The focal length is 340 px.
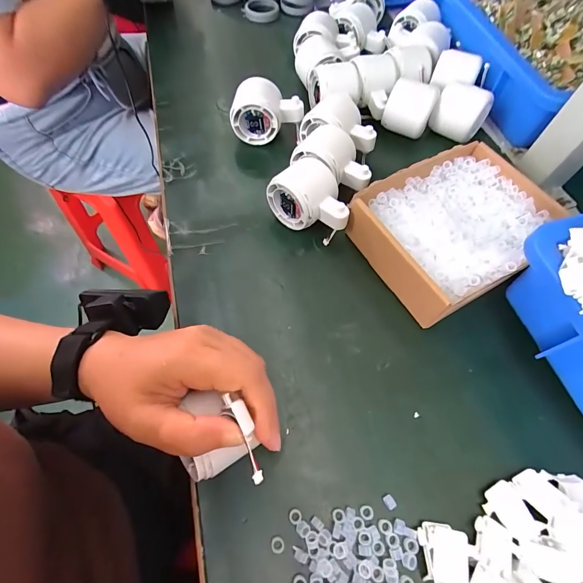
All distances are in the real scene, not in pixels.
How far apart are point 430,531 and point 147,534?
11.31 inches

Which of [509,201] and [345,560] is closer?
[345,560]

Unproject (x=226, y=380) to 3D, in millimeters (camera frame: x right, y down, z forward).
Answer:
(-38, 52, 201)

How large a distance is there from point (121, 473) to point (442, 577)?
1.015 feet

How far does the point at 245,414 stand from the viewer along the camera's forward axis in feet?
0.661

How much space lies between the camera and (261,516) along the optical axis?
0.811ft

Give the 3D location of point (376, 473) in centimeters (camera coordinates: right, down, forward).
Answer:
(6.4, 13.7, 26.2)

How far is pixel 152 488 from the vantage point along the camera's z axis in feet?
1.203

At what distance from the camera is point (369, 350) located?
1.011 ft

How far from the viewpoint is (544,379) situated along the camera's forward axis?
0.298 metres

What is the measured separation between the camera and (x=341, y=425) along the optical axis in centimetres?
27.7

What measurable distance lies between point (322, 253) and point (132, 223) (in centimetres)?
64.7

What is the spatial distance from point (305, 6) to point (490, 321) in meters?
0.583

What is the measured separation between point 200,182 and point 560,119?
412 mm

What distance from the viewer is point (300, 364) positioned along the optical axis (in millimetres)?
298

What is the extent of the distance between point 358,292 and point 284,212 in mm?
113

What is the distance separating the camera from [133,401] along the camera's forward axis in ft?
0.653

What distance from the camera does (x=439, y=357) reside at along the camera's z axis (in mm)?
307

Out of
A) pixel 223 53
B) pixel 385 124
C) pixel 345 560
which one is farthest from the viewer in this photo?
pixel 223 53

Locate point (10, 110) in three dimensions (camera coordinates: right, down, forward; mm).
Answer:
(-473, -305, 559)

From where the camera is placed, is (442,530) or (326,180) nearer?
(442,530)

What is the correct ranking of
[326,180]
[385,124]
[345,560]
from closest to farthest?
[345,560] < [326,180] < [385,124]

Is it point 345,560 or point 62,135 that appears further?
point 62,135
